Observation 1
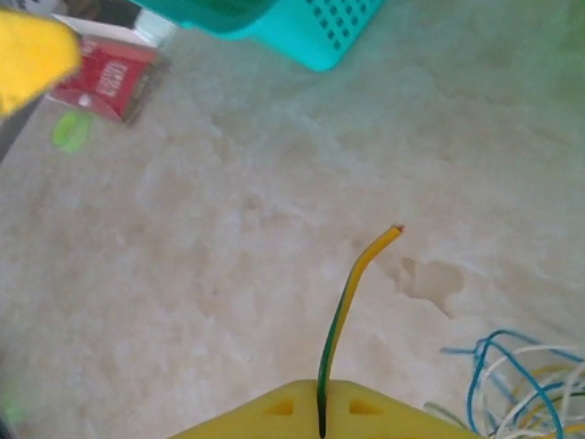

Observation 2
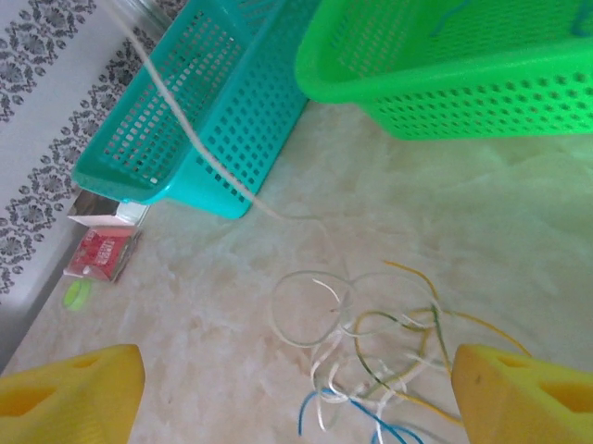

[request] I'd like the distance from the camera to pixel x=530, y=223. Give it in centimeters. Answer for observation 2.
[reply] 21.8 centimeters
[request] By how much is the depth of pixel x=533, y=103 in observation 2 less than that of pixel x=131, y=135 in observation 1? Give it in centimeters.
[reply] 29.5 centimeters
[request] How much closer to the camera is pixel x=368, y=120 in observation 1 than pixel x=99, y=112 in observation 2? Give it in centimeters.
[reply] 30.7 centimeters
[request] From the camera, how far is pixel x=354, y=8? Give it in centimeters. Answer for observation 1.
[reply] 35.1 centimeters
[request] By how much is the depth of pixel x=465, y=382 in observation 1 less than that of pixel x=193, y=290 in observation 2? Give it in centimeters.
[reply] 10.7 centimeters
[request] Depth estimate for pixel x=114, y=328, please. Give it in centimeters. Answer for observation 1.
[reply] 41.4 centimeters
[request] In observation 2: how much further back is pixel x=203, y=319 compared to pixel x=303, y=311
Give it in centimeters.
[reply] 6.0 centimeters
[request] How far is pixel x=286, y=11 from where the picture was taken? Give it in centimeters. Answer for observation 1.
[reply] 30.0 centimeters
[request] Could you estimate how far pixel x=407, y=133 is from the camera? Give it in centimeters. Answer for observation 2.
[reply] 28.1 centimeters
